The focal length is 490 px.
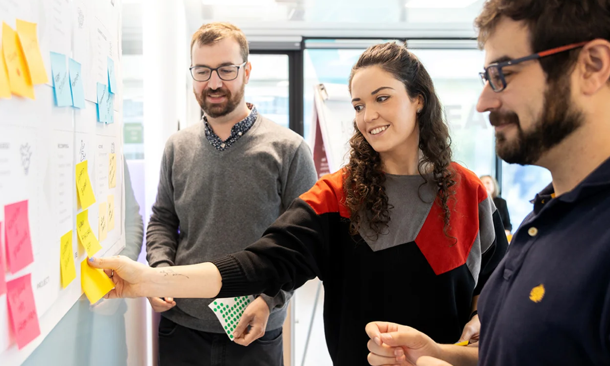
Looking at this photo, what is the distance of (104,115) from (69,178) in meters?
0.28

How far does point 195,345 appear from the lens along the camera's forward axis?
5.07 feet

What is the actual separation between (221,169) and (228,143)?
0.09 metres

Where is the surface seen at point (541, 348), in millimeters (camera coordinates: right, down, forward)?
(309, 217, 667)

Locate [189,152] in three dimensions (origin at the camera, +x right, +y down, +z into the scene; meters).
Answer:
(-0.39, -0.10, 1.61)

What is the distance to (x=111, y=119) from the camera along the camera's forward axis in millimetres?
1142

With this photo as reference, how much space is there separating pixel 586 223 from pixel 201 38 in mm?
1248

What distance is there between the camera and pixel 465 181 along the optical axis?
134cm

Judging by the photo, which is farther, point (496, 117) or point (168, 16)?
point (168, 16)

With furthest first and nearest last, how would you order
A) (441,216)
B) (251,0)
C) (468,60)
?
(468,60), (251,0), (441,216)

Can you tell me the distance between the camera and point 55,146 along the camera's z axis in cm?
76

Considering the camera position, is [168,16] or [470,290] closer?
[470,290]

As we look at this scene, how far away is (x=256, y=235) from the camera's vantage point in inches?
60.7

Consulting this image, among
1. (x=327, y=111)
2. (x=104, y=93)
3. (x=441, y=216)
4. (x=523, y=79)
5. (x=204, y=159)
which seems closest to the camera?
(x=523, y=79)

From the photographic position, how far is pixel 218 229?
152 centimetres

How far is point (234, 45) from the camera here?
61.8 inches

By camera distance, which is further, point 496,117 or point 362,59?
point 362,59

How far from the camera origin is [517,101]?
76 centimetres

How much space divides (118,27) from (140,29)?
0.47m

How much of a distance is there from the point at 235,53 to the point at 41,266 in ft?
3.39

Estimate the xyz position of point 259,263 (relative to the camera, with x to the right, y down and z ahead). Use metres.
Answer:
(-0.11, 0.19, 1.13)

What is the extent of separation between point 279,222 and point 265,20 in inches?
172

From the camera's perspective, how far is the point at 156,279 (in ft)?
3.50
